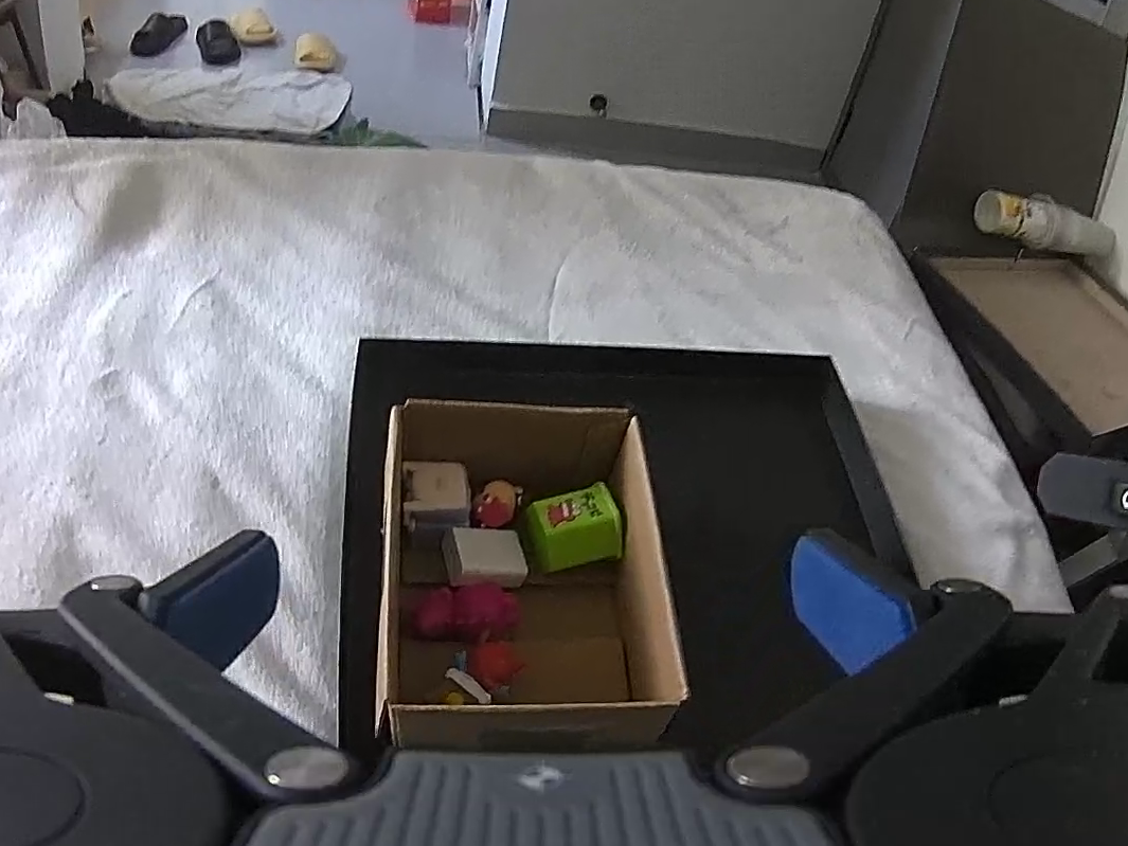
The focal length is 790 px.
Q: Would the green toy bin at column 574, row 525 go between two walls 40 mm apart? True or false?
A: False.
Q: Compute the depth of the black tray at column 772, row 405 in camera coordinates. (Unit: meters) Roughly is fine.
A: 0.67 m.
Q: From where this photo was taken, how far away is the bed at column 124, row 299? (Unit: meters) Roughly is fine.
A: 0.66 m.
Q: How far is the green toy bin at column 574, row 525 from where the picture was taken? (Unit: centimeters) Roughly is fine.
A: 48 cm.
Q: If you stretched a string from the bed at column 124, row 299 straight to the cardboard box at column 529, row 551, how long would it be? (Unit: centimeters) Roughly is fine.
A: 44 cm.
